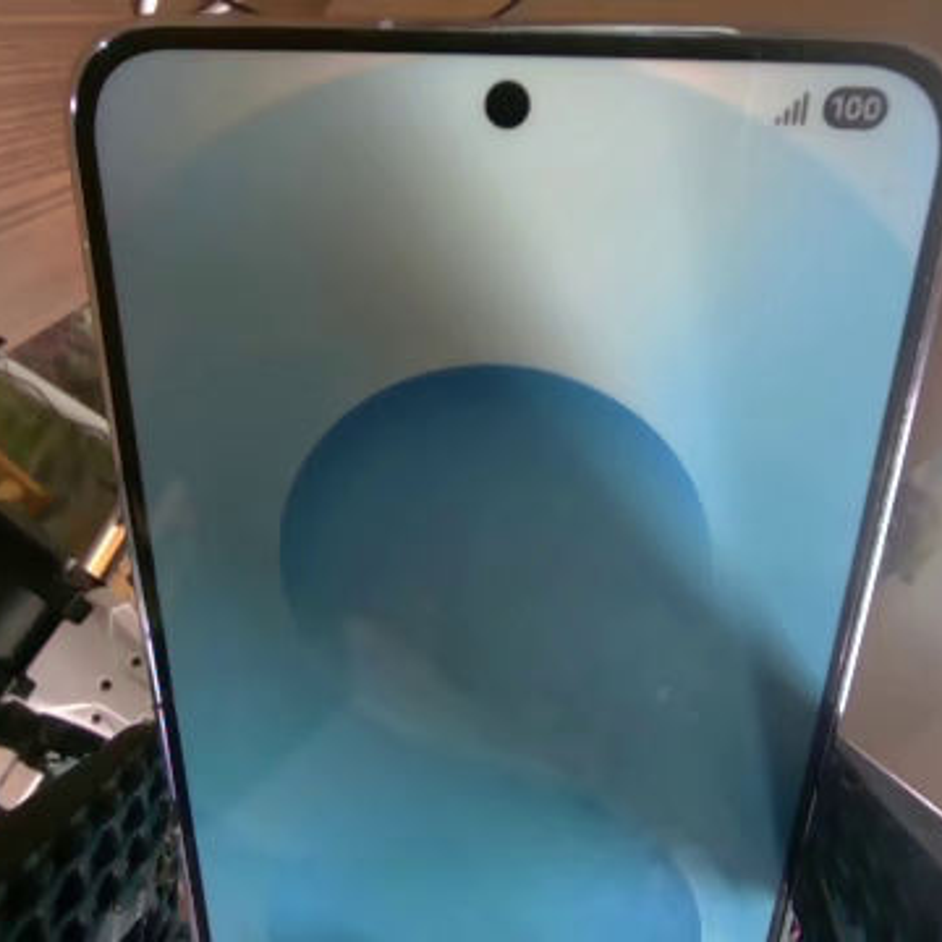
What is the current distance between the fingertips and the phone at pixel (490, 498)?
3.7 cm

